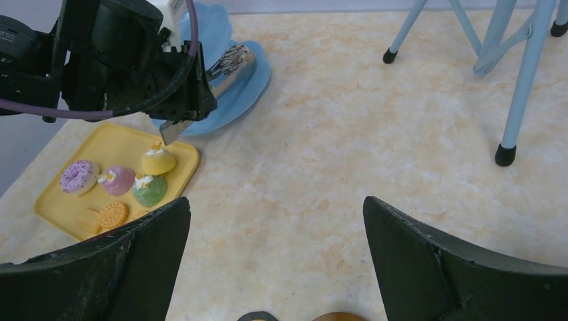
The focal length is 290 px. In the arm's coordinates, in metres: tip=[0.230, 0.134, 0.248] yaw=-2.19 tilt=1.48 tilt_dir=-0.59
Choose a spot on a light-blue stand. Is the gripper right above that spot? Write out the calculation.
Light-blue stand: pixel (535, 29)
Where the gripper would land: (336, 291)
Error right in the image ≈ 0.226 m
Error up in the image ≈ 0.187 m
Image right, in the arm's axes = (cos(yaw), sin(yaw)) = (cos(-2.19), sin(-2.19)) = (-0.580, -0.814)
Image up, in the arm's axes = (-sin(yaw), cos(yaw)) = (0.814, -0.580)
Move = error right × image right + error up × image up = 0.226 × (-0.580, -0.814) + 0.187 × (0.814, -0.580) = (0.021, -0.292) m
Goal = tip + move = (0.230, 0.134) + (0.021, -0.292) = (0.251, -0.158) m
Distance to move = √(0.021² + (-0.292)²) = 0.293 m
Lined up (within 0.02 m)? 0.293 ≥ 0.02, so no
